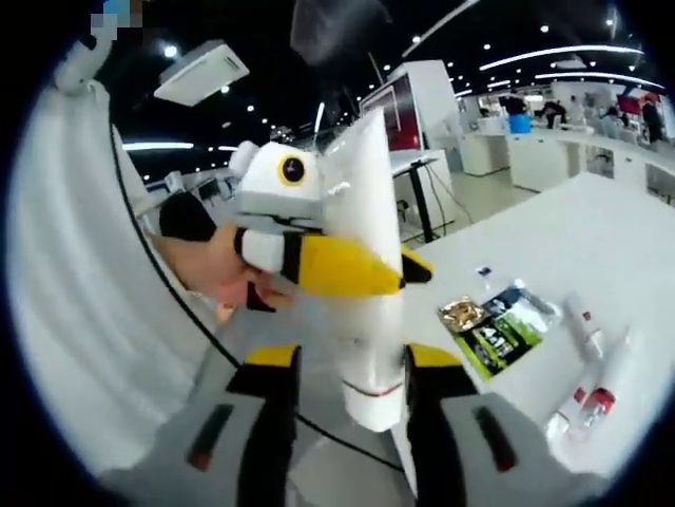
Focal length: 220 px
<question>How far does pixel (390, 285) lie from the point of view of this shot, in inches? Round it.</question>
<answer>3 inches</answer>
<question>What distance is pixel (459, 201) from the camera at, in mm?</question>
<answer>2550 millimetres</answer>
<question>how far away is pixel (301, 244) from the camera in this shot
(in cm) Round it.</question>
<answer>11 centimetres</answer>
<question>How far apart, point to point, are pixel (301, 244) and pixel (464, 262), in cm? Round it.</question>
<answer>38 centimetres</answer>
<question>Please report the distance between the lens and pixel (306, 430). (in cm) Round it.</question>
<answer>20 centimetres</answer>
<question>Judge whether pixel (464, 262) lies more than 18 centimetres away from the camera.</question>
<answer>yep</answer>
